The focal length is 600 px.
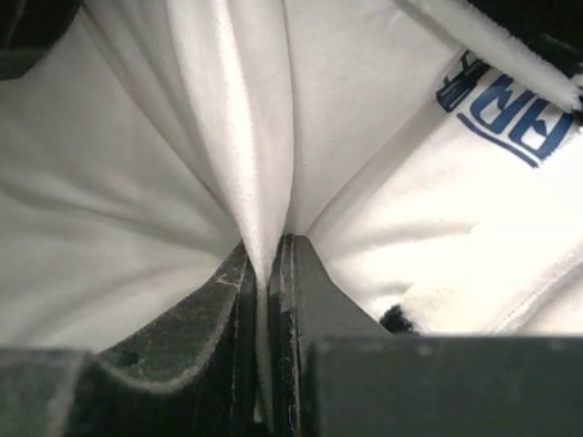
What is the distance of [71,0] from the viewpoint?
0.133 meters

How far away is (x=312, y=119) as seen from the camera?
147 mm

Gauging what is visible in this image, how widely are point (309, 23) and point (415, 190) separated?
4.9 centimetres

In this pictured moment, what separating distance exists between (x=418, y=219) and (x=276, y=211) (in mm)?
38

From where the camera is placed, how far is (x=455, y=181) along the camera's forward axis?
0.150 m

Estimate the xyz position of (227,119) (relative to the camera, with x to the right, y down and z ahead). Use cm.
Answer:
(-1.4, -2.3, 13.6)

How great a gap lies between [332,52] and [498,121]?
0.147 ft

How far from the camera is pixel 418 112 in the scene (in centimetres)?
15.1

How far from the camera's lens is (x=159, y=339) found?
8.7 cm

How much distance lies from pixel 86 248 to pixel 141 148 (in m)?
0.031

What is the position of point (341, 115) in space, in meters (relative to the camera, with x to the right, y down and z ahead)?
(0.012, -0.026, 0.148)

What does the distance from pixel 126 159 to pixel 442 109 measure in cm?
8.2

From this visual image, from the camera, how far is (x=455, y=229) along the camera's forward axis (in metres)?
0.149

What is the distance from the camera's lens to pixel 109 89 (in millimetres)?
151

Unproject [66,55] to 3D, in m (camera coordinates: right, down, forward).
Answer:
(-0.056, -0.041, 0.150)

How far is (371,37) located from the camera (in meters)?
0.144

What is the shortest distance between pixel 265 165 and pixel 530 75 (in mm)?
68

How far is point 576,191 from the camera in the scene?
0.137m
